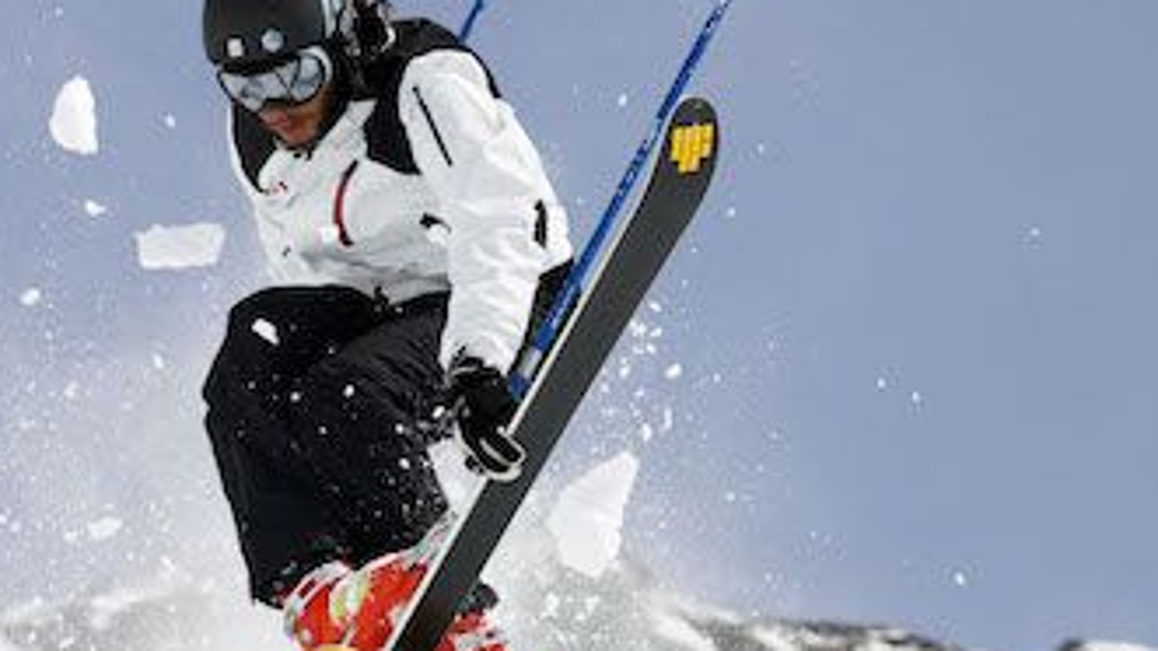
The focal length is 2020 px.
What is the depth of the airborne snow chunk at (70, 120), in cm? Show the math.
Edge pixels: (75, 75), (83, 155)
True size: about 32.8 cm
Size in the image = sqrt((83 - 75)^2 + (155 - 75)^2) = 80 px
Distance from the camera = focal length * true size / size in the image = 2020 * 32.8 / 80 = 828.2 cm
